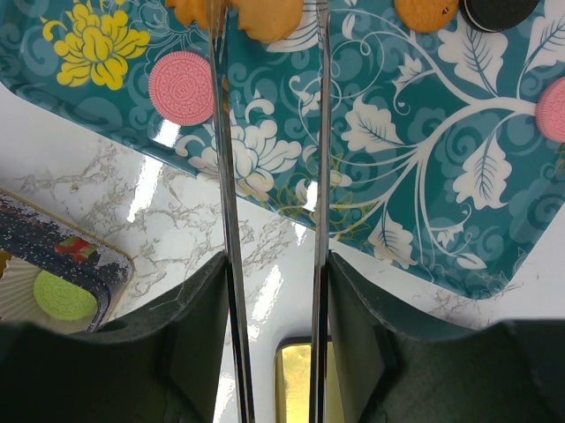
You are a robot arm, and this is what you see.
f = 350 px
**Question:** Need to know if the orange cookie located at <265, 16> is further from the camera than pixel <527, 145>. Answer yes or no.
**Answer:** No.

